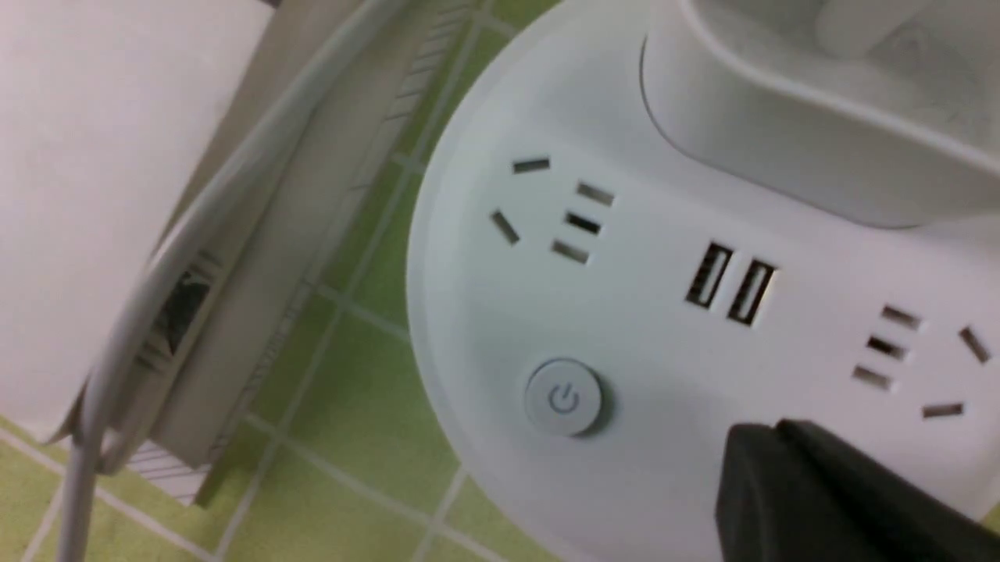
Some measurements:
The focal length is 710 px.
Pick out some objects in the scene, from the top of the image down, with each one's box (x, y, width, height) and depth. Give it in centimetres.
white cable: [57, 0, 350, 562]; 14.6 cm
round white power strip: [408, 2, 592, 560]; 14.3 cm

